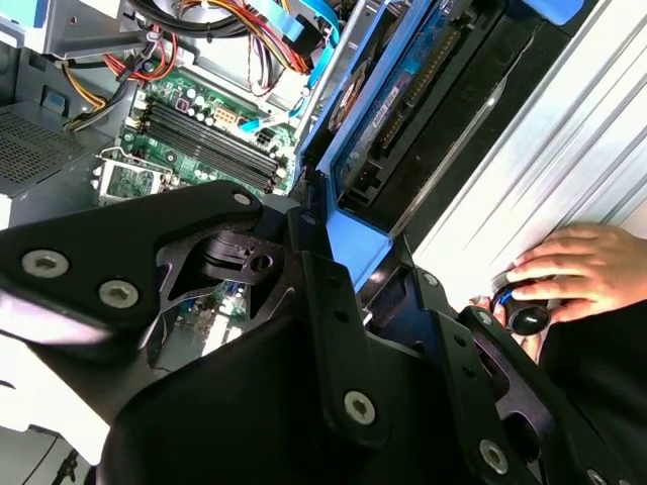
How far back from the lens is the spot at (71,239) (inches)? 2.8 in.
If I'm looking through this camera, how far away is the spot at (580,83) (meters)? 0.374 m.
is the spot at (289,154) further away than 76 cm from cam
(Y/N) N.
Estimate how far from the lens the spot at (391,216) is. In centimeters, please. 14.0 cm.
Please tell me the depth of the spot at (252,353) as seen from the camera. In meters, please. 0.073 m.
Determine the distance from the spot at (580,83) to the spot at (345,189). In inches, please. 14.0 in.
